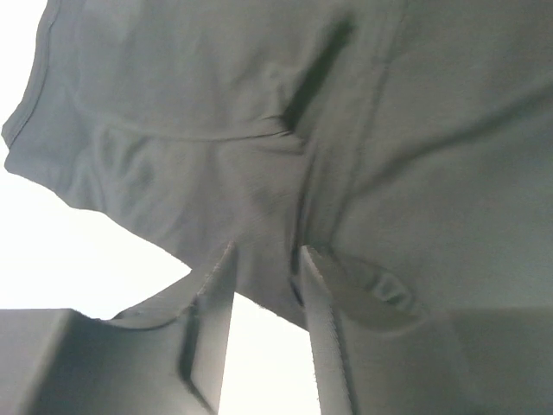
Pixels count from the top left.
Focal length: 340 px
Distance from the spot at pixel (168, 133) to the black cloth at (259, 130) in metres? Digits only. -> 0.062
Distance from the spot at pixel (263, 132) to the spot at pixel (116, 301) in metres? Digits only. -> 0.150
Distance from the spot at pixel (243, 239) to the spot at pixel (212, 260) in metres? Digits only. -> 0.072
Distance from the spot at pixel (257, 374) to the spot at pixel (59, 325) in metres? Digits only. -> 0.178
